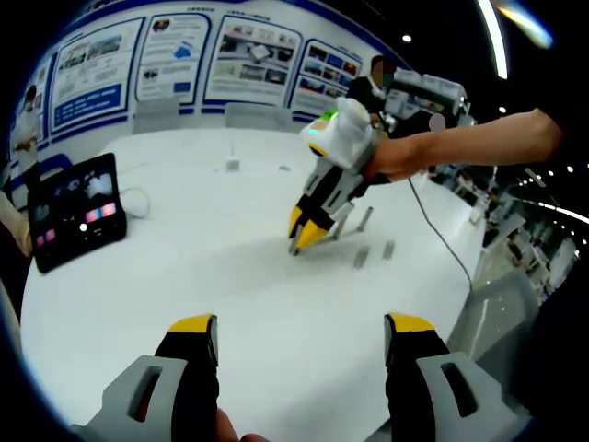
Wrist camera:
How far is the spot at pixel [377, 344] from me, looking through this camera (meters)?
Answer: 0.201 meters.
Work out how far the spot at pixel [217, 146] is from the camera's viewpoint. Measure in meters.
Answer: 0.629 meters.
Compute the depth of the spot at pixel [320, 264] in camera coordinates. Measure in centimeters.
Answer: 29.7 centimeters.
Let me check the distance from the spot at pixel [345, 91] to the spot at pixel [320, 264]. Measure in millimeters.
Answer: 2819 millimeters.
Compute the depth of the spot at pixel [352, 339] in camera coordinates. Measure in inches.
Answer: 8.0 inches.
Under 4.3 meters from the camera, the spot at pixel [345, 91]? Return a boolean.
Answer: True
